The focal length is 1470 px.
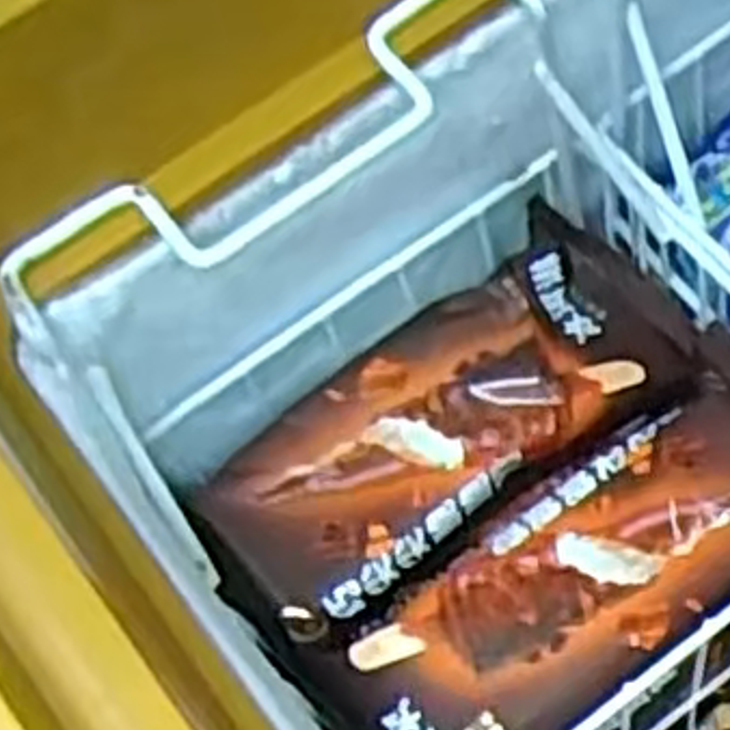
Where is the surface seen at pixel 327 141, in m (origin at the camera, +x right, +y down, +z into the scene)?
(-0.011, -0.071, 0.486)

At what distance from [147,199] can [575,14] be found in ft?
0.520

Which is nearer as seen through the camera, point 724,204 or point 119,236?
point 119,236

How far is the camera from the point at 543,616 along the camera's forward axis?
1.616 feet

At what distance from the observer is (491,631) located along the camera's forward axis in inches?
19.42

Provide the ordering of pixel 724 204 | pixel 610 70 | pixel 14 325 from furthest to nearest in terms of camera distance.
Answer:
pixel 724 204 → pixel 610 70 → pixel 14 325

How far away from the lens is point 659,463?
0.512 m

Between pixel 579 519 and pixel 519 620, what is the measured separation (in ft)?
0.146

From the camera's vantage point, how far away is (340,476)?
0.543 metres

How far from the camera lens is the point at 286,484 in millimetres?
539

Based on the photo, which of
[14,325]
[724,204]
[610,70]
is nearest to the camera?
[14,325]

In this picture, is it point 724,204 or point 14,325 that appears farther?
point 724,204

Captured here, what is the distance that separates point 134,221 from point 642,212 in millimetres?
186

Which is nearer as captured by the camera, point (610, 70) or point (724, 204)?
point (610, 70)

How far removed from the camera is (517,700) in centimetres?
48.6

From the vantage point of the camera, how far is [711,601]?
49.0cm

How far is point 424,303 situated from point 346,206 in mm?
69

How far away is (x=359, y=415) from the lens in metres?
0.551

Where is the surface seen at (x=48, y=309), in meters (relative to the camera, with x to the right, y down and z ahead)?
(-0.094, -0.016, 0.465)

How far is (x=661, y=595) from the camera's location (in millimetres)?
489

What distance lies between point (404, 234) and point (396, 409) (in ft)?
0.213

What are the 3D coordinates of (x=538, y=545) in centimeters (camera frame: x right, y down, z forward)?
(6.1, 6.3, 50.9)

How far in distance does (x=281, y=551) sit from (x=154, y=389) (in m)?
0.072
